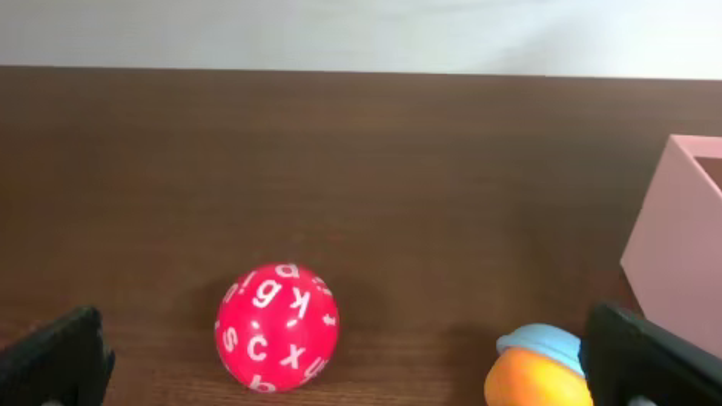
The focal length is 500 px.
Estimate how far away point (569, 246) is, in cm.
35.5
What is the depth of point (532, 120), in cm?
51.5
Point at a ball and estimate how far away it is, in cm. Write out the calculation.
Pixel: (278, 312)
Edge pixels: (277, 265), (277, 391)
Size in the image = 391 - 265 = 126 px
True size ≈ 6.0 cm
Depth = focal length * true size / size in the image = 500 * 6.0 / 126 = 23.8 cm
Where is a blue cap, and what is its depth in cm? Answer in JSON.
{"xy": [538, 337], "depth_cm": 23.6}
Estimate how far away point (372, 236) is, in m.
0.367
